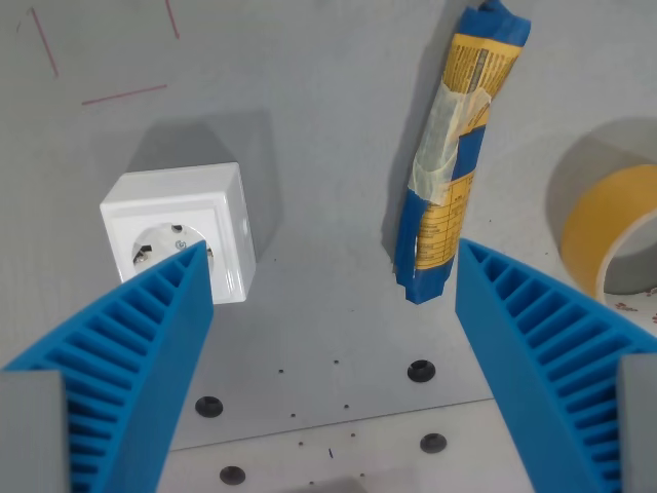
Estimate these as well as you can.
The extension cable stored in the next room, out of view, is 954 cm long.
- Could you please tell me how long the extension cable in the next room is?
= The extension cable in the next room is 954 cm long.
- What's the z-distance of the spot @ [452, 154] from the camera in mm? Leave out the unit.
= 304
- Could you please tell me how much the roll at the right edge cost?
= I'm sorry, but I can't tell the roll's price from the photo.
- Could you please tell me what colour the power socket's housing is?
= The power socket's housing is white.
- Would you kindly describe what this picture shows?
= The picture looks down past two blue ribbed gripper fingers at a grey surface holding a white power socket, a long blue and yellow wrapped package, and a roll of yellowish tape at the right edge.
